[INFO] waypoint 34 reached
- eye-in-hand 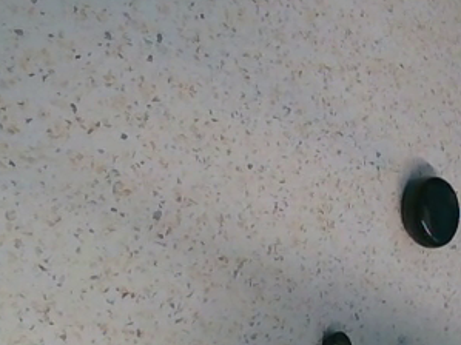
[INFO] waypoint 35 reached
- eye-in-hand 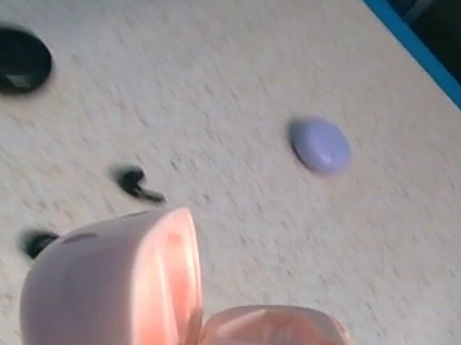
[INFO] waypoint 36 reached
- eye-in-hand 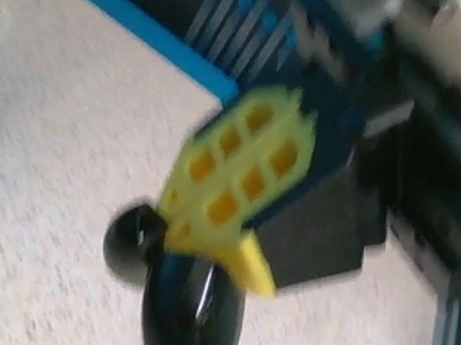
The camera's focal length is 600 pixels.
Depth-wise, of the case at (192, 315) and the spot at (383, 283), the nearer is the case at (192, 315).
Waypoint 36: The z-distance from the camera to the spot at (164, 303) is 167 millimeters.
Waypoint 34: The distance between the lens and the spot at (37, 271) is 245 millimeters.
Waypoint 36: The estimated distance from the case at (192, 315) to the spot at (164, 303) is 8 millimeters.
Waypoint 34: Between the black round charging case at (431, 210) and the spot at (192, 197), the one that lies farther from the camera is the black round charging case at (431, 210).
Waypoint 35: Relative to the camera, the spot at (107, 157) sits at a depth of 387 millimeters.
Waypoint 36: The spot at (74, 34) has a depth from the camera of 679 millimeters.
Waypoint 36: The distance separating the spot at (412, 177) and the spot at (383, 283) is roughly 498 millimeters.
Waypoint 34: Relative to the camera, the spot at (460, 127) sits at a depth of 456 millimeters.
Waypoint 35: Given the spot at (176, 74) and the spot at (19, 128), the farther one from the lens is the spot at (176, 74).
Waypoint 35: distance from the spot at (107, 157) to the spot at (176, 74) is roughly 107 millimeters
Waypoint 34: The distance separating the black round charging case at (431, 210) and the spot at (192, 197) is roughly 179 millimeters.
